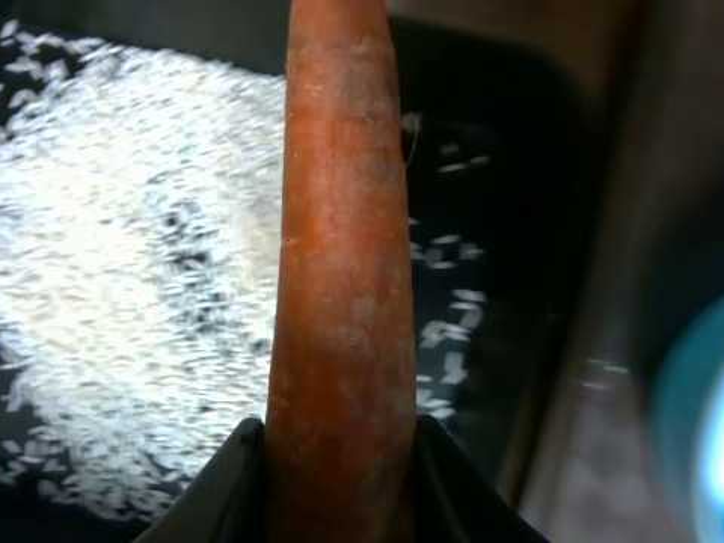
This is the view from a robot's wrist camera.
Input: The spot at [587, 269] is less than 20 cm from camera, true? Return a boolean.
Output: True
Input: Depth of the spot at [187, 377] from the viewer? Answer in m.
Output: The depth is 0.165 m.
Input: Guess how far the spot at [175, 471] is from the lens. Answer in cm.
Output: The depth is 16.6 cm.
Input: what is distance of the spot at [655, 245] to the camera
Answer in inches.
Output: The depth is 6.3 in.
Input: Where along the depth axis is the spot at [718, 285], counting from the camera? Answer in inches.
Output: About 6.3 in.
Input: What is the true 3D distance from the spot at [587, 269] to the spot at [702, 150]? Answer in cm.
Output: My estimate is 5.1 cm.
